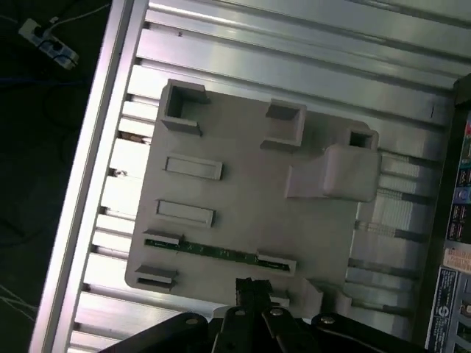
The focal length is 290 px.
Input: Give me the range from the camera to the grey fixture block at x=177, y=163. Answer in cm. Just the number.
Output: 28.3
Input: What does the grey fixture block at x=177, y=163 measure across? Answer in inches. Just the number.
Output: 0.7
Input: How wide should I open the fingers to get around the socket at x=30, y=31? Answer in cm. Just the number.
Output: 7.3
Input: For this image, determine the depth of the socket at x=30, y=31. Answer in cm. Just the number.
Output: 109.0
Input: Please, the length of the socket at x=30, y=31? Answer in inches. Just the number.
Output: 9.1
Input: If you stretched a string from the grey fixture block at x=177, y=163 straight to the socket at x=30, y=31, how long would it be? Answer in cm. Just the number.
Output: 121.0
